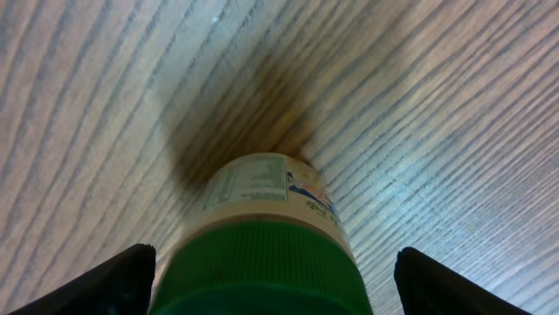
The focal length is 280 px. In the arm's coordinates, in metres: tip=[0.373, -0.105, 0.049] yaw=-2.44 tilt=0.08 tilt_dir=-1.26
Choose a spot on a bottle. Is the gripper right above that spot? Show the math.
Bottle: at (261, 189)
Going straight down, the gripper lands at: (274, 186)
Error right in the image ≈ -0.005 m
Error up in the image ≈ 0.020 m
Image right, in the arm's axes = (cos(yaw), sin(yaw)) = (cos(-2.44), sin(-2.44)) = (-0.764, -0.645)
Image up, in the arm's axes = (-sin(yaw), cos(yaw)) = (0.645, -0.764)
Move = error right · image right + error up · image up = -0.005 · (-0.764, -0.645) + 0.020 · (0.645, -0.764) = (0.017, -0.012) m
Target = tip + move = (0.373, -0.105) + (0.017, -0.012) = (0.390, -0.117) m
Distance to move = √(0.017² + (-0.012)²) = 0.021 m
Lined up (within 0.02 m)? 0.021 ≥ 0.02, so no
